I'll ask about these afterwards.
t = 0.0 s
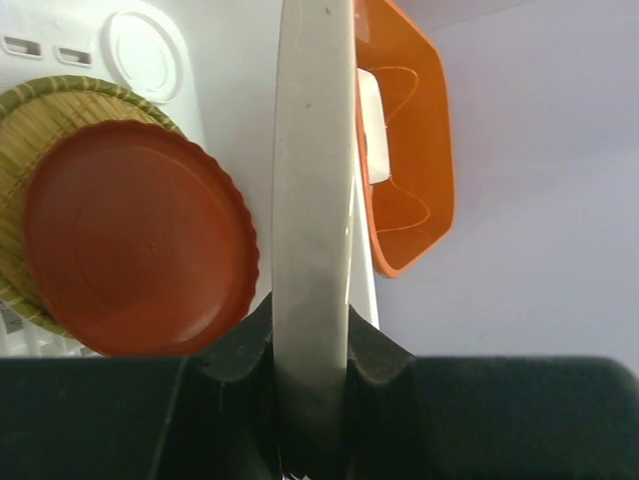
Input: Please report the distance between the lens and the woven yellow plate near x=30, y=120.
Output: 232 mm
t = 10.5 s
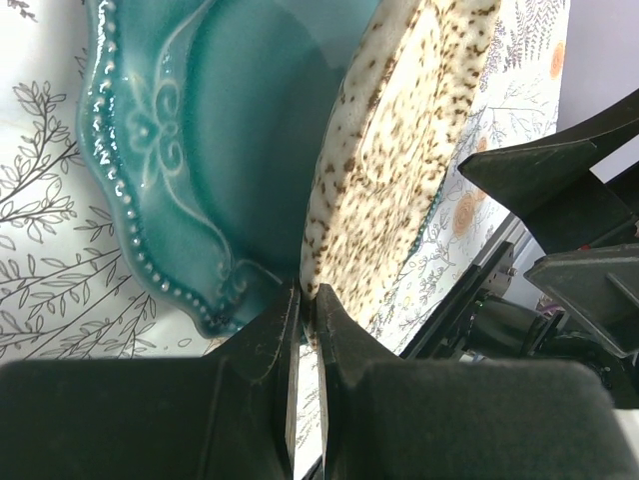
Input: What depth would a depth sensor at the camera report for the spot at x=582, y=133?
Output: 226 mm
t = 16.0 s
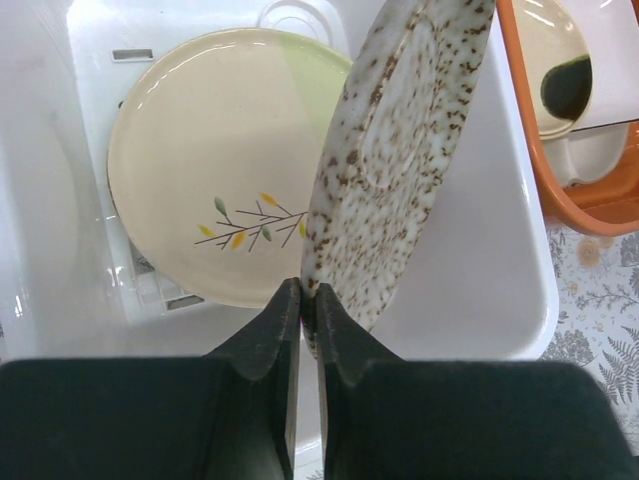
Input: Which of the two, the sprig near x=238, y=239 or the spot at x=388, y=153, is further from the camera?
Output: The sprig near x=238, y=239
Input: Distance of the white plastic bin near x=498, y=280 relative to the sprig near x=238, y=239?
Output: 176 mm
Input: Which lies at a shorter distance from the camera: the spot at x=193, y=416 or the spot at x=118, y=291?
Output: The spot at x=193, y=416
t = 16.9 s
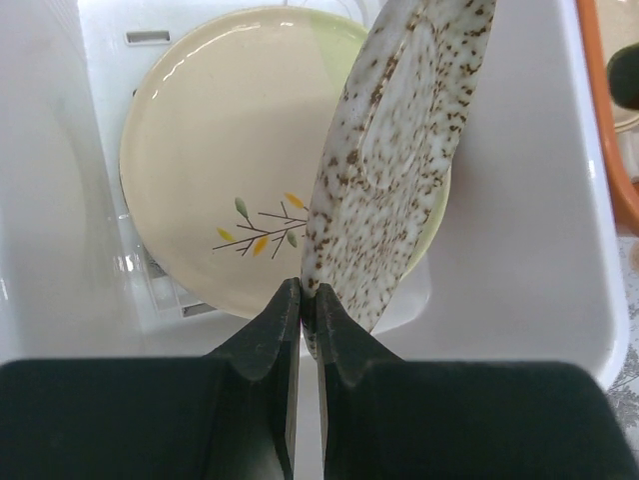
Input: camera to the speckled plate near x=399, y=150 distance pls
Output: 158 mm
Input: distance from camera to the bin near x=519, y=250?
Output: 239 mm
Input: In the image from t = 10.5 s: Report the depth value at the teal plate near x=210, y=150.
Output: 141 mm
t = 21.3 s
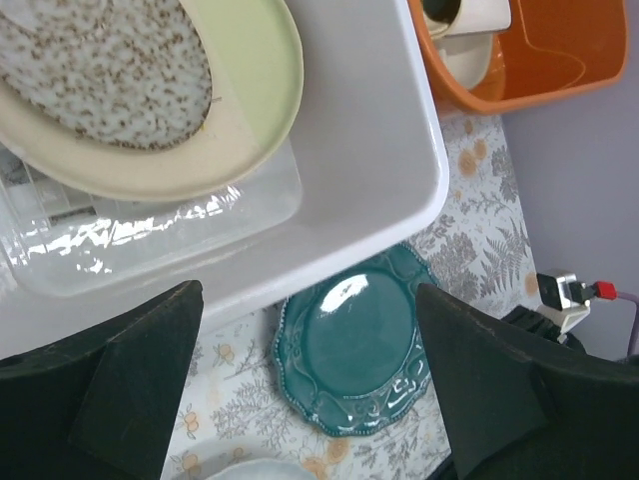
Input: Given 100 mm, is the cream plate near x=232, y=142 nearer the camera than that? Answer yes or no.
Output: No
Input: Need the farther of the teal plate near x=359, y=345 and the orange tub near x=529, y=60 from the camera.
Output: The orange tub
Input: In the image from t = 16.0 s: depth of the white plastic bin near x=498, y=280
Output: 258 mm
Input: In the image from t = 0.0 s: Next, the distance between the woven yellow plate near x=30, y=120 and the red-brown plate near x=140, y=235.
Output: 94 mm
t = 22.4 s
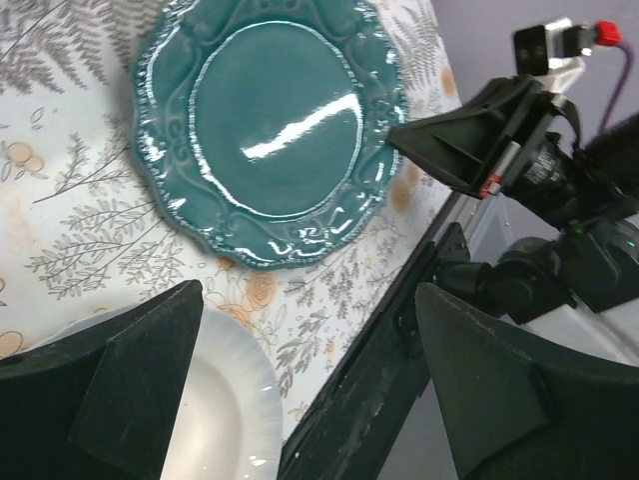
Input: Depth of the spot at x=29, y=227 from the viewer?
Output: 196 mm
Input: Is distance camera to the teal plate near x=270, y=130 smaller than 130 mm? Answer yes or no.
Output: No
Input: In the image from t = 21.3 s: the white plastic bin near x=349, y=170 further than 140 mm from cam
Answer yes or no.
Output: Yes
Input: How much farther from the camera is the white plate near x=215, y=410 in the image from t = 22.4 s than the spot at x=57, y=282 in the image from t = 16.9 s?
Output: 79 mm
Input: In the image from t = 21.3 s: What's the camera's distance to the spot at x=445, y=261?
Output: 515 mm
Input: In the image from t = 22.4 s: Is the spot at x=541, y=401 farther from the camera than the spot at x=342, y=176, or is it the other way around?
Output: The spot at x=342, y=176
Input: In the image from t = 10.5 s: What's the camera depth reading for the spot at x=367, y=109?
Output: 99 mm
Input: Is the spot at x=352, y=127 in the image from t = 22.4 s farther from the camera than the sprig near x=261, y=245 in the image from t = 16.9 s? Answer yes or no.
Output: Yes
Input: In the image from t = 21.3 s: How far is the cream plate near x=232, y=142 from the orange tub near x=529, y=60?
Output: 479 mm
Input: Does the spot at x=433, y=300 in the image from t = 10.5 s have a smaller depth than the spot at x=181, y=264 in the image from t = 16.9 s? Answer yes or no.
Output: No
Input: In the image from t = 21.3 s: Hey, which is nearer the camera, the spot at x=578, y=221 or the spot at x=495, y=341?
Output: The spot at x=495, y=341
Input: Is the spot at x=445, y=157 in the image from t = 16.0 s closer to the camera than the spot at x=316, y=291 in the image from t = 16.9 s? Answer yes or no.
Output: No
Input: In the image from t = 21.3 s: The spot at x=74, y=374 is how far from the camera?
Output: 71 mm
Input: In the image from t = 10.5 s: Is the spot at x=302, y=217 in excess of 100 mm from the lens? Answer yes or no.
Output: Yes
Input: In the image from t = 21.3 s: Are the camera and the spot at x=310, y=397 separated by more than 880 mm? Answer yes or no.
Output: No
